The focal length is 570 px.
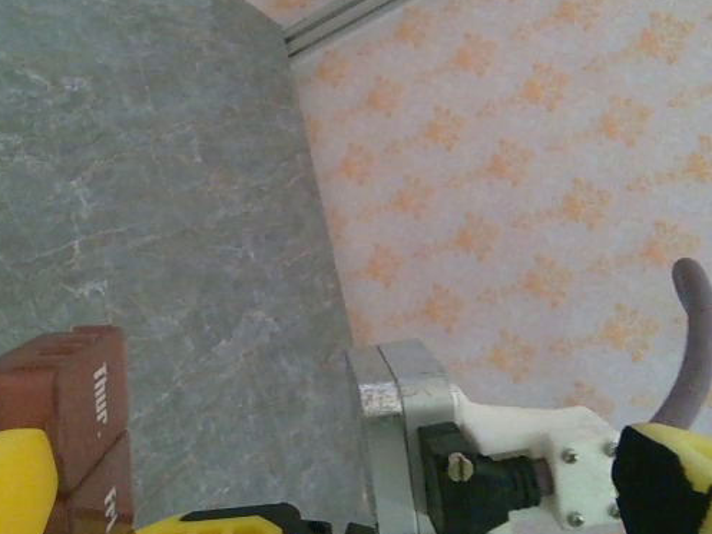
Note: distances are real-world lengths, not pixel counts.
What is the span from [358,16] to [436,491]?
0.712m

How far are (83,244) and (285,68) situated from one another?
0.434m

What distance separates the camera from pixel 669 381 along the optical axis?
1.910ft

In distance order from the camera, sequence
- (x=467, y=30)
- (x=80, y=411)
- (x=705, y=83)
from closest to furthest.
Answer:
(x=80, y=411) < (x=705, y=83) < (x=467, y=30)

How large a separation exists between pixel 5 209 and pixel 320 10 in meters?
0.542

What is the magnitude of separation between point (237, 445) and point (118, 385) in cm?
32.5

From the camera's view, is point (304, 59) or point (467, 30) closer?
point (467, 30)

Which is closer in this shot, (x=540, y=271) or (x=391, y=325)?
(x=540, y=271)

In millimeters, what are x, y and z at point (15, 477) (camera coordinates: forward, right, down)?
(82, -51, 31)

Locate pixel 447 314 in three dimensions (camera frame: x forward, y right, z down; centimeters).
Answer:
(68.3, 10.9, 5.6)

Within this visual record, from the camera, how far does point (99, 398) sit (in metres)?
0.131

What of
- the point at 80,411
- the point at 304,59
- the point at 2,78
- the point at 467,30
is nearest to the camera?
the point at 80,411

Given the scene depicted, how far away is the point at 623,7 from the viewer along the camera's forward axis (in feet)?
1.992

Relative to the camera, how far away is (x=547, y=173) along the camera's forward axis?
0.638 metres

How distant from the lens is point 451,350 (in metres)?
0.681

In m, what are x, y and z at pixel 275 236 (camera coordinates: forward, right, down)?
(0.582, -0.084, -0.031)

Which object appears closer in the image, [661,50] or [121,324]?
[121,324]

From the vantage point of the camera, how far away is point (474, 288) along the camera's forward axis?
670mm

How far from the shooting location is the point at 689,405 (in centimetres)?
13.3

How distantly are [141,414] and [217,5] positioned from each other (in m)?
0.457

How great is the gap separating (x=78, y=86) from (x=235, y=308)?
217 millimetres

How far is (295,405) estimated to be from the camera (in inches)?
20.92

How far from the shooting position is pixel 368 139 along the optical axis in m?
0.736
